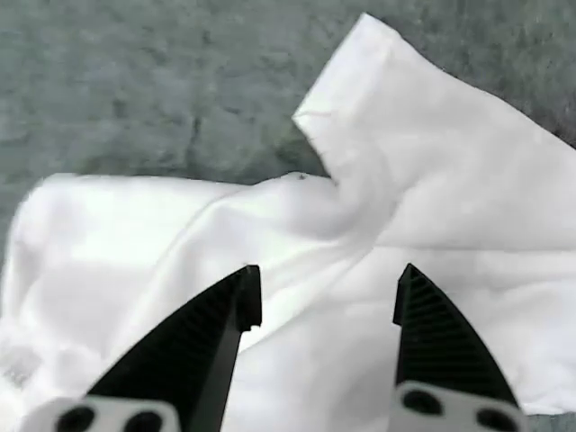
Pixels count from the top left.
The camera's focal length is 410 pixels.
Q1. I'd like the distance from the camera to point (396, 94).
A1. about 7.0 inches

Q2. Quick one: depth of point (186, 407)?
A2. about 3.1 inches

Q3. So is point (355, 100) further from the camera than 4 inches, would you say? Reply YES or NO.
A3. YES

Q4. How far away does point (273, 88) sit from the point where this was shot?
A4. about 7.1 inches

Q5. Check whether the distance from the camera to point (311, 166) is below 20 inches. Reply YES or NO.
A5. YES

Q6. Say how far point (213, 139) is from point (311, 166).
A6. about 1.8 inches

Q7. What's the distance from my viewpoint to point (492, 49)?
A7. about 7.1 inches

